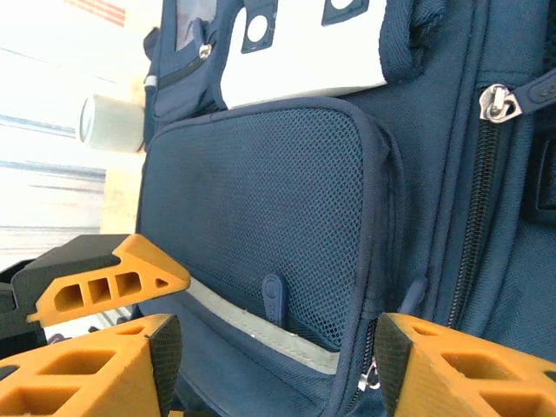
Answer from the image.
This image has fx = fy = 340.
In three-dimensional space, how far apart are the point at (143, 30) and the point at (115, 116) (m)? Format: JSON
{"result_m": 0.160}
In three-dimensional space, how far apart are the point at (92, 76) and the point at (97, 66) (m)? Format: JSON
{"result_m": 0.022}
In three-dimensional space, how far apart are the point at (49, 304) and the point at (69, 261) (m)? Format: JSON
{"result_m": 0.018}
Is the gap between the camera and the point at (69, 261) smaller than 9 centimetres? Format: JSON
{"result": false}
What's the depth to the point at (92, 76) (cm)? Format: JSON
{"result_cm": 60.7}
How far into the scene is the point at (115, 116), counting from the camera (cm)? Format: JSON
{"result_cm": 45.3}
